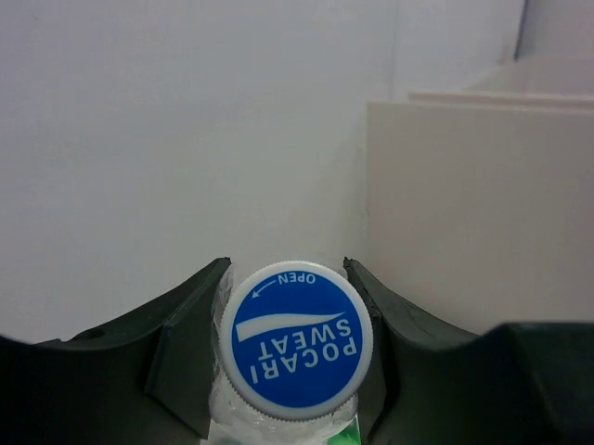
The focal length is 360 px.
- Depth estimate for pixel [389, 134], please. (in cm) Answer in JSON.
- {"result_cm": 83.3}
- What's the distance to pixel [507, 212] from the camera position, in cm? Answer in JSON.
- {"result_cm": 73.1}
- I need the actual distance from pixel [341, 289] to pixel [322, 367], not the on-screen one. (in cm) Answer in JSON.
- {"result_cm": 1.8}
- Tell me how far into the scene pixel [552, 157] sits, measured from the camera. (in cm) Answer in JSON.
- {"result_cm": 64.4}
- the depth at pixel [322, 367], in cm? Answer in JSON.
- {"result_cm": 8.2}
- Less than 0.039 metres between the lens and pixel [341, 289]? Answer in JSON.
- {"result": false}
